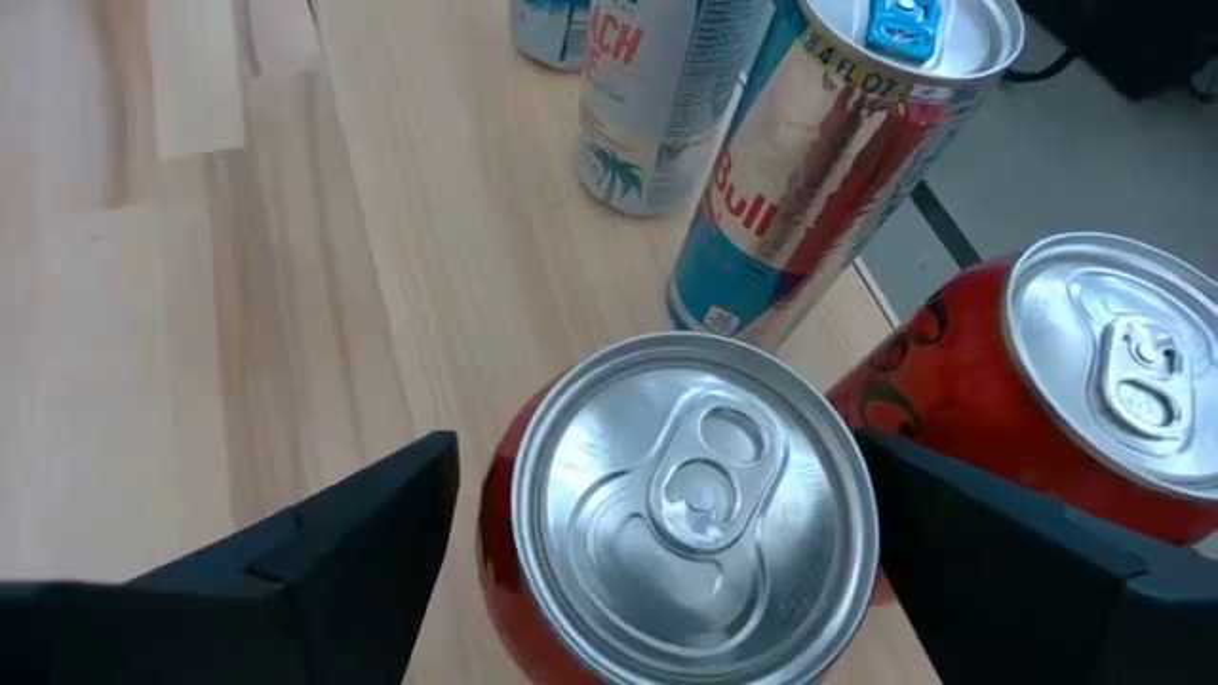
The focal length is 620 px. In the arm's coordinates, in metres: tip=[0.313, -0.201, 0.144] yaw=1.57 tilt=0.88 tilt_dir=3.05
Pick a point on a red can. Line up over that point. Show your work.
Red can: pixel (687, 497)
Where the gripper would land: (663, 451)
Offset right in the image ≈ -0.001 m
Offset up in the image ≈ -0.013 m
Image right, in the arm's axes = (cos(yaw), sin(yaw)) = (cos(1.57), sin(1.57)) = (0.001, 1.000)
Image up, in the arm's axes = (-sin(yaw), cos(yaw)) = (-1.000, 0.001)
Move = offset right × image right + offset up × image up = -0.001 × (0.001, 1.000) + (-0.013) × (-1.000, 0.001) = (0.013, -0.001) m
Target = tip + move = (0.313, -0.201) + (0.013, -0.001) = (0.326, -0.202) m
Length of the move = √(0.013² + (-0.001)²) = 0.013 m
Lined up already (within 0.02 m)? 0.013 < 0.02, so yes
